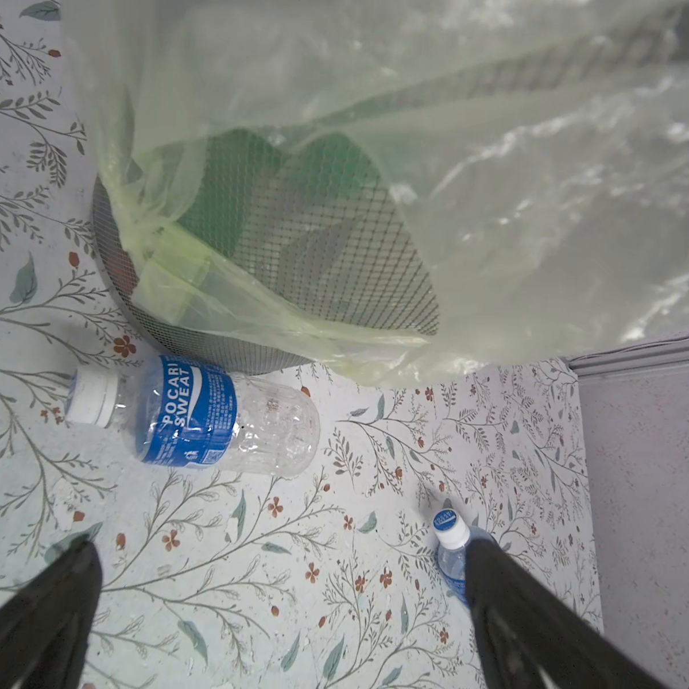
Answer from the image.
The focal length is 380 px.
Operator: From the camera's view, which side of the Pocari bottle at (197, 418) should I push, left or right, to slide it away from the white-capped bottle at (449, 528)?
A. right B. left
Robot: A
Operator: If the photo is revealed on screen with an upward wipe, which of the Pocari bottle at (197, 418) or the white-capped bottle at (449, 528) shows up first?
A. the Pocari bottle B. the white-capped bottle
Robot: B
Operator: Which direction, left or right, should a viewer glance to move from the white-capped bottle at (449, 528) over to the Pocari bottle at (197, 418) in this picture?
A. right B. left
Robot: B
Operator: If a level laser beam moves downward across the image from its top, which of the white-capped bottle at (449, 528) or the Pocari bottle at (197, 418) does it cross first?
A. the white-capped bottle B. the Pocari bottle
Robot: B
